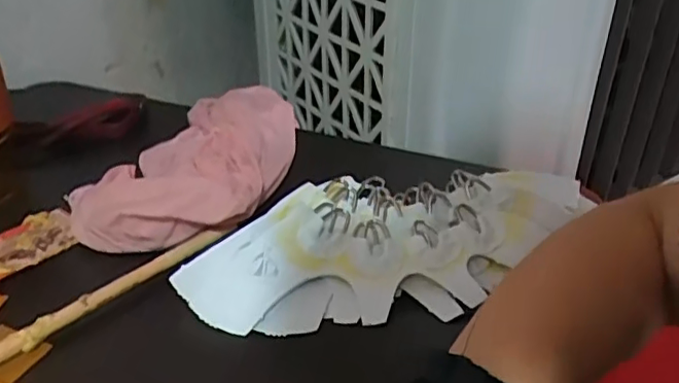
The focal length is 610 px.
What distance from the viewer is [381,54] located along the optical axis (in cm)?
59.3

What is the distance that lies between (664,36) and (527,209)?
0.445 meters

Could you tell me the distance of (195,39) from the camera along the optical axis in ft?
2.615

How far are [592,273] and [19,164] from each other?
415mm

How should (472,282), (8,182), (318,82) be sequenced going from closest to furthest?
(472,282), (8,182), (318,82)

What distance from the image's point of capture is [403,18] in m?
0.517

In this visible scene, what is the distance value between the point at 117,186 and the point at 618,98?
0.580m

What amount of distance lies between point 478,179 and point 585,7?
1.059 feet

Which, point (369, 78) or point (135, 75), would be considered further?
point (135, 75)

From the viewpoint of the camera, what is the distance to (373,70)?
0.613 metres

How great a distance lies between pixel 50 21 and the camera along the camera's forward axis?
2.071ft

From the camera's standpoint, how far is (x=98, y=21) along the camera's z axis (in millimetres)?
671

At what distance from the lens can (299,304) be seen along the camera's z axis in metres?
0.361

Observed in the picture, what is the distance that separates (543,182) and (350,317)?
0.157 meters

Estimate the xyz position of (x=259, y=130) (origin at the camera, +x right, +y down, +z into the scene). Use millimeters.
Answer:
(-63, -48, 475)

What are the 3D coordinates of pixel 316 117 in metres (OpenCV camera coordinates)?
(-0.029, -0.091, 0.751)

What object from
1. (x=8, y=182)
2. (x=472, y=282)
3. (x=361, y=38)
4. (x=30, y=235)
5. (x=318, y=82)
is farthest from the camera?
(x=318, y=82)

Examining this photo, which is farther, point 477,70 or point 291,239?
point 477,70

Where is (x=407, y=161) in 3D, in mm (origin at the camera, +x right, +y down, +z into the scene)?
(57, -25, 507)

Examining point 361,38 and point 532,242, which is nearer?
point 532,242

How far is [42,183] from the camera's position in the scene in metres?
0.481

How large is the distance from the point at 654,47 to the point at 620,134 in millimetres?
114

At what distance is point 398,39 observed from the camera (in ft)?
1.792
